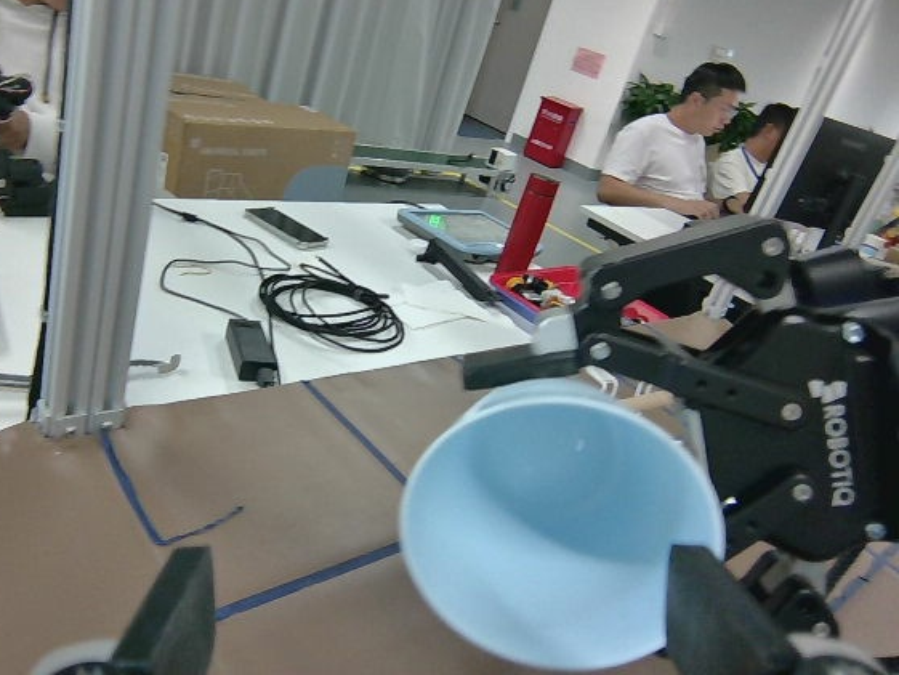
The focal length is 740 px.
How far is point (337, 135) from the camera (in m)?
3.388
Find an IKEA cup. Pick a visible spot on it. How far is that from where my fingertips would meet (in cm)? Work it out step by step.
Where the fingertips would meet: at (447, 560), depth ≈ 16.0 cm
IKEA cup: at (548, 505), depth ≈ 24.3 cm
Ahead = object depth - fingertip depth = 24.3 - 16.0 = 8.3 cm
Right of the fingertips ≈ 3.9 cm
Down from the fingertips ≈ 1.2 cm
Straight-line distance = √(ahead² + right² + down²) = √(8.3² + 3.9² + 1.2²) = 9.2 cm
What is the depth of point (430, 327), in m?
1.205
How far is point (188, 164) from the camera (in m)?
2.916
